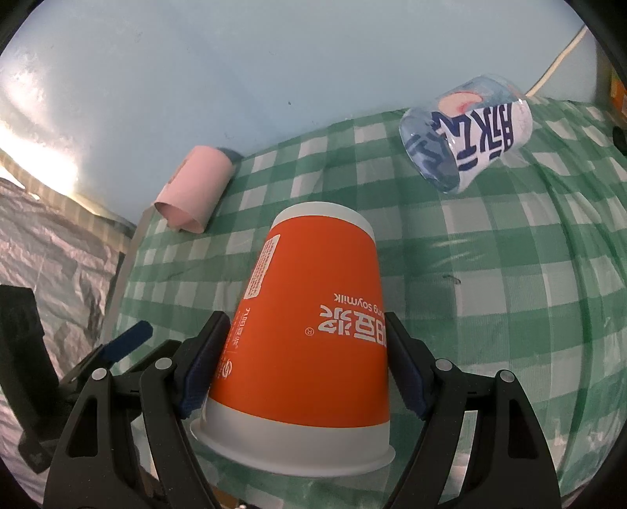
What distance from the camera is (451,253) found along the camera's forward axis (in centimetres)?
14.3

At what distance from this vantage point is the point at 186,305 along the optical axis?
24.2 cm

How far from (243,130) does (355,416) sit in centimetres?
33.0

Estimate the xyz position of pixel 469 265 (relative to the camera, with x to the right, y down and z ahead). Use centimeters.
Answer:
(10.9, 0.8, 13.3)

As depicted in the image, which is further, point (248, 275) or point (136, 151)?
point (136, 151)

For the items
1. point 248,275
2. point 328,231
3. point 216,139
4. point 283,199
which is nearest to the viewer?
point 328,231

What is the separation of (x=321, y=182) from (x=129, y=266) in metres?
0.394

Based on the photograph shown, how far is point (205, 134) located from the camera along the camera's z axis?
293 mm

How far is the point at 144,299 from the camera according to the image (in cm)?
29.5

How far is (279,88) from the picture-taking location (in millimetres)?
230

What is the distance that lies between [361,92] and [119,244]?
0.604 m

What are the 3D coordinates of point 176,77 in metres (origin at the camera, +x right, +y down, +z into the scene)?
(-0.157, -0.215, 0.204)

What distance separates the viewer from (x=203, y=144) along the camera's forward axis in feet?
1.016

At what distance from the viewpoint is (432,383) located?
0.065 meters

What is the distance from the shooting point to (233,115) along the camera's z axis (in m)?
0.265

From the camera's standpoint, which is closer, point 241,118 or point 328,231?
point 328,231

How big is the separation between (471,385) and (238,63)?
0.321 m

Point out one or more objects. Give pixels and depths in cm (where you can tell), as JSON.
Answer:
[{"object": "orange paper cup", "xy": [314, 325], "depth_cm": 7.6}, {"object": "clear plastic cup", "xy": [466, 137]}]
